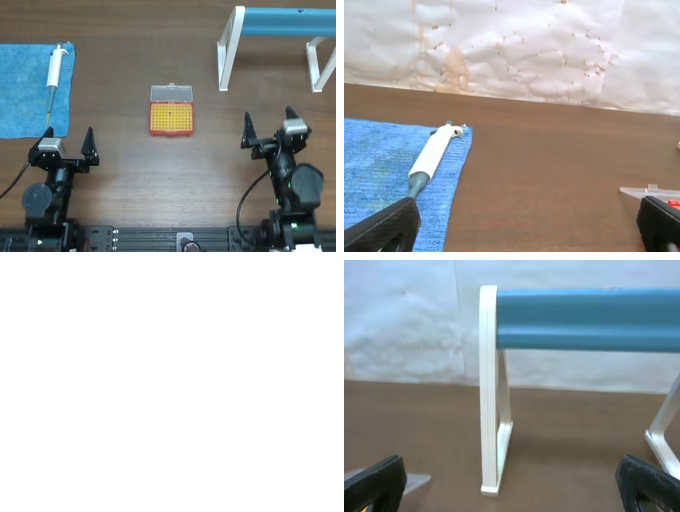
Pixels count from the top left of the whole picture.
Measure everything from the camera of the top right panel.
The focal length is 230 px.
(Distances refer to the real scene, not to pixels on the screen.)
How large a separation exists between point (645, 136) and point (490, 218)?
1.409 ft

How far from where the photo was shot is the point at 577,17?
540 mm

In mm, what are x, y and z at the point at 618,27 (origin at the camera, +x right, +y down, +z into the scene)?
(265, -244, 550)

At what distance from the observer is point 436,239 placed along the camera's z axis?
0.256 m

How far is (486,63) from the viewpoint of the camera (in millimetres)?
588

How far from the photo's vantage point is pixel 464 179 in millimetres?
345

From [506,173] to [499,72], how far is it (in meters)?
0.320

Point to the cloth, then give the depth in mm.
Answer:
[352, 176], 324 mm

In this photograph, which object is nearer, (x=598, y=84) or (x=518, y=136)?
(x=518, y=136)

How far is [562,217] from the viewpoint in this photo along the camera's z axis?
0.988 ft

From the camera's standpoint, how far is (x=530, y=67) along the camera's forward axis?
23.36 inches

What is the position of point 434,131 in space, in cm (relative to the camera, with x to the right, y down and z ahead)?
(-14.5, 1.1, 43.7)

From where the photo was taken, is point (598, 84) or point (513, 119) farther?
point (598, 84)

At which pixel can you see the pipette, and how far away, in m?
[433,158], 0.343 m

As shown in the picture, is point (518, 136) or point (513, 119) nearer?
point (518, 136)

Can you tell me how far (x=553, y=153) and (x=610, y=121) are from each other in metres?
0.233

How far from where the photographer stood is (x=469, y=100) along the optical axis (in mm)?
593

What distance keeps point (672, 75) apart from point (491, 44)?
501 mm

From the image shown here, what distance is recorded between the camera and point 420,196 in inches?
12.09

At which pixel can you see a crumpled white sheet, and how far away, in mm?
[527, 49], 573 mm
